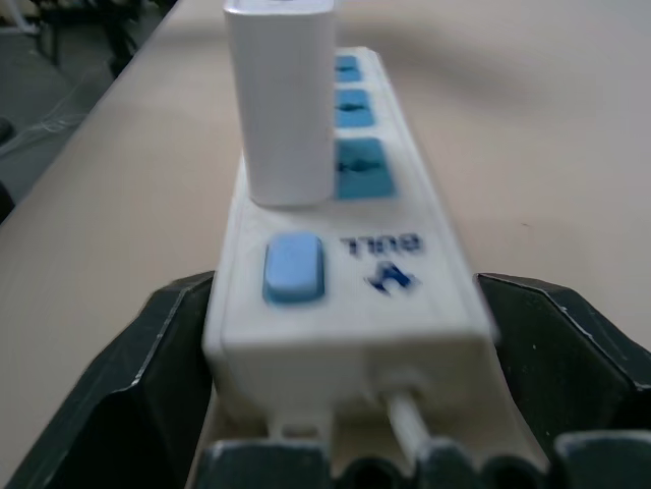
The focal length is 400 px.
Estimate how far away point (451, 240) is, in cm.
9.5
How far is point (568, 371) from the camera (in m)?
0.067
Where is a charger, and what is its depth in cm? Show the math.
Location: (284, 103)
Opposite edges: (238, 103), (334, 103)
Apparent size = 334 − 238 = 96 px
True size ≈ 2.2 cm
Depth = focal length × true size ÷ apparent size = 400 × 2.2 ÷ 96 = 9.2 cm
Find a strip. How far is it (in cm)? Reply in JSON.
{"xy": [346, 296], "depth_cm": 8.4}
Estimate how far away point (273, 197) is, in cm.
10.5
